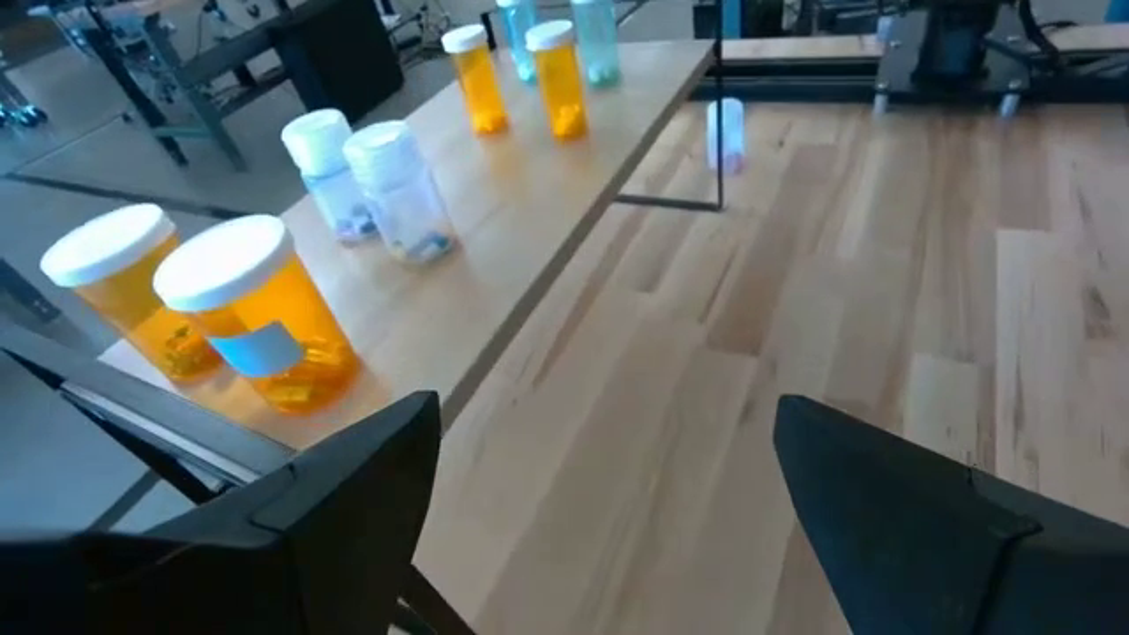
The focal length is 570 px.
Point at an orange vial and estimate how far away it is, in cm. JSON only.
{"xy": [233, 281], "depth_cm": 19.2}
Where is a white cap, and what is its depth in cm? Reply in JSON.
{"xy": [112, 240], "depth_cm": 22.4}
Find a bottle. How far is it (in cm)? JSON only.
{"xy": [551, 44], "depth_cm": 31.8}
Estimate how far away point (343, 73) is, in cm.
336.8
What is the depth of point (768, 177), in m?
0.54
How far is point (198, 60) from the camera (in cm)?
299.3
